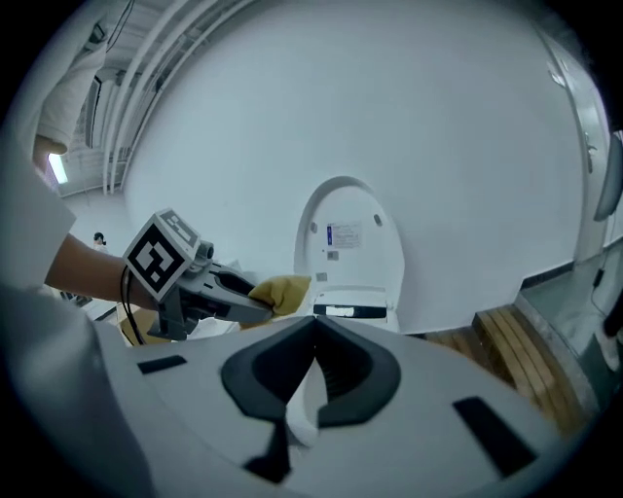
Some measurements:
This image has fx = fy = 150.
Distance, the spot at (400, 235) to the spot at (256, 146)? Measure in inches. About 32.2 inches apart.
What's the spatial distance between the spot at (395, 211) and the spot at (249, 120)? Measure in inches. About 33.9 inches, straight-line.
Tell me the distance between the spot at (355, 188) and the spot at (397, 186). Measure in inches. ~7.0 inches
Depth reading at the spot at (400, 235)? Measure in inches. Around 23.0 inches.
